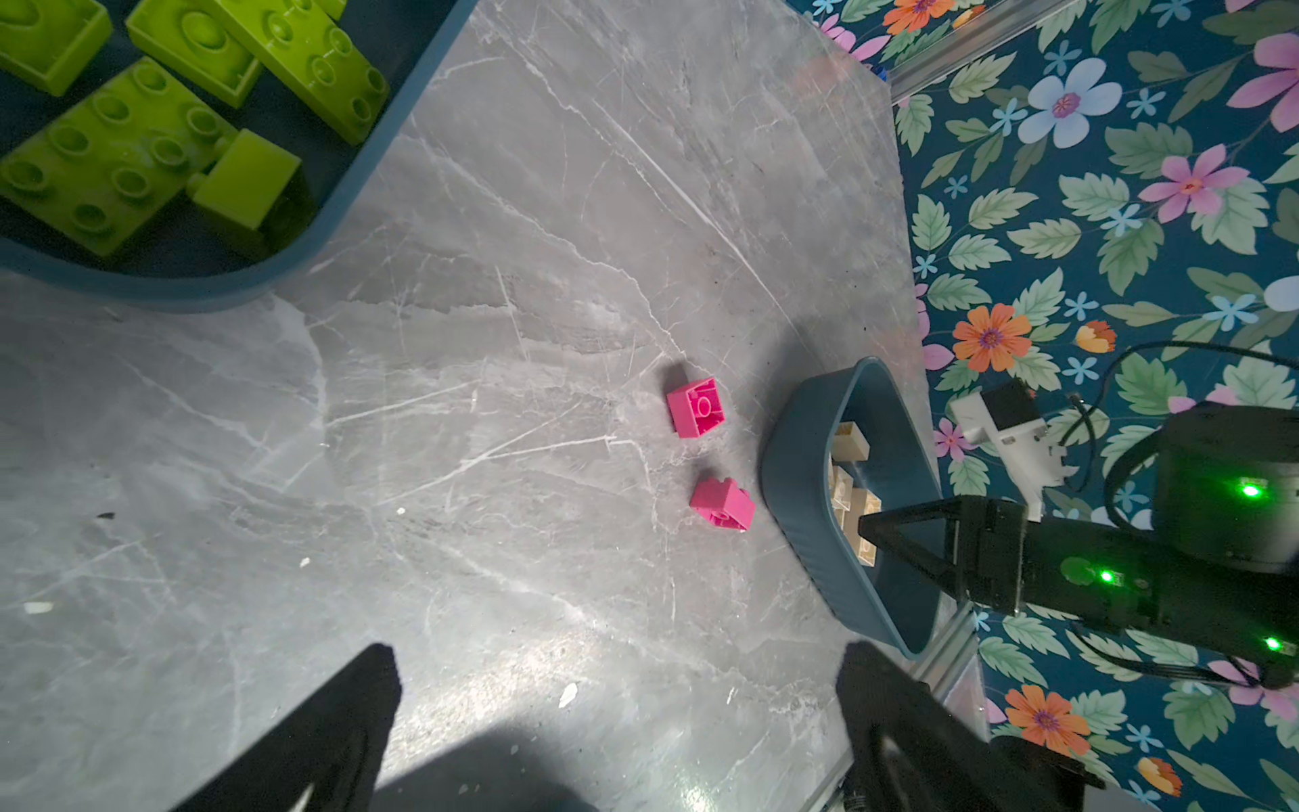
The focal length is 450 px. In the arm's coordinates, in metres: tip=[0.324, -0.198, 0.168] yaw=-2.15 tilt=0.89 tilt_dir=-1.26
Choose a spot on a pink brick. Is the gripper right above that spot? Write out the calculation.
Pink brick: pixel (724, 503)
Where the gripper would land: (418, 577)
Offset right in the image ≈ 0.185 m
Offset up in the image ≈ 0.030 m
Image right, in the arm's axes = (cos(yaw), sin(yaw)) = (cos(-2.15), sin(-2.15)) = (-0.547, -0.837)
Image up, in the arm's axes = (-sin(yaw), cos(yaw)) = (0.837, -0.547)
Move = offset right × image right + offset up × image up = 0.185 × (-0.547, -0.837) + 0.030 × (0.837, -0.547) = (-0.076, -0.171) m
Target = tip + move = (0.324, -0.198) + (-0.076, -0.171) = (0.248, -0.369) m
Length of the move = √((-0.076)² + (-0.171)²) = 0.187 m
Lined up (within 0.02 m)? 0.187 ≥ 0.02, so no
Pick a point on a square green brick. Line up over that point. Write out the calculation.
Square green brick: pixel (173, 29)
Where the gripper would land: (418, 577)
Offset right in the image ≈ -0.105 m
Offset up in the image ≈ 0.191 m
Image right, in the arm's axes = (cos(yaw), sin(yaw)) = (cos(-2.15), sin(-2.15)) = (-0.547, -0.837)
Image up, in the arm's axes = (-sin(yaw), cos(yaw)) = (0.837, -0.547)
Move = offset right × image right + offset up × image up = -0.105 × (-0.547, -0.837) + 0.191 × (0.837, -0.547) = (0.217, -0.017) m
Target = tip + move = (0.324, -0.198) + (0.217, -0.017) = (0.541, -0.215) m
Length of the move = √(0.217² + (-0.017)²) = 0.218 m
Lined up to begin with (within 0.02 m)? 0.218 ≥ 0.02, so no
